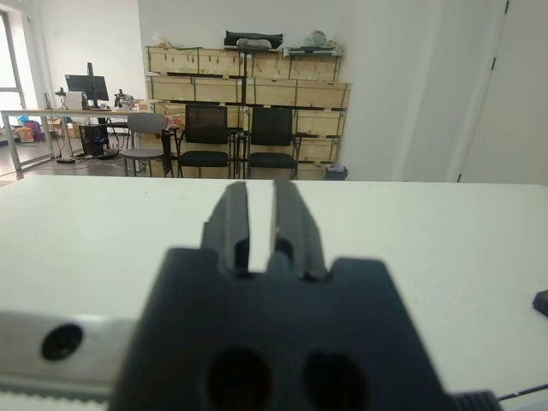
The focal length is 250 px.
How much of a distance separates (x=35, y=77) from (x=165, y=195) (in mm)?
4284

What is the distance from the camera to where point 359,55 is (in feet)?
8.262

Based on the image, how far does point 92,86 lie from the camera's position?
9.667 feet

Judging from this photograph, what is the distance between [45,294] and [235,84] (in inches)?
109.37

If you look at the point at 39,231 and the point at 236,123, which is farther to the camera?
the point at 236,123

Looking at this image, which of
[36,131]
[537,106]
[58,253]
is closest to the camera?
[58,253]

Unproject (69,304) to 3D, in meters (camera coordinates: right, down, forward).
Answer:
(-0.189, 0.098, 0.250)

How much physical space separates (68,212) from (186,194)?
0.678ft

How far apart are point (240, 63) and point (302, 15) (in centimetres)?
90.2

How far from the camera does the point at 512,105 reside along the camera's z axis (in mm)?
1830

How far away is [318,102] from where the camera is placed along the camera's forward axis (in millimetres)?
2695

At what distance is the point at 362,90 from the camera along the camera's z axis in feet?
8.417

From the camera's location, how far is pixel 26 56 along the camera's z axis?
10.533 feet

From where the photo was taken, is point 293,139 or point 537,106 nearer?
point 537,106

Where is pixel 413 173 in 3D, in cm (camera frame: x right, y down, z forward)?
(154.7, -33.3, 251.9)

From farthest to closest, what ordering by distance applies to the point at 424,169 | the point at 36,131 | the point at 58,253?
the point at 36,131 > the point at 424,169 > the point at 58,253

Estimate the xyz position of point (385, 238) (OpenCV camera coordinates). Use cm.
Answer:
(19.4, 4.9, 38.8)

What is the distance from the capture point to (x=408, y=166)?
2530 mm

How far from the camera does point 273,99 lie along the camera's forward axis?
2.676 metres

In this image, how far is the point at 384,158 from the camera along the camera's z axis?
2.618 metres

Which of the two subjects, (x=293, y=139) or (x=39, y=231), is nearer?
(x=39, y=231)

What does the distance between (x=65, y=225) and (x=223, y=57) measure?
2.736 metres

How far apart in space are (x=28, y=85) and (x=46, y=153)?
105.1 centimetres
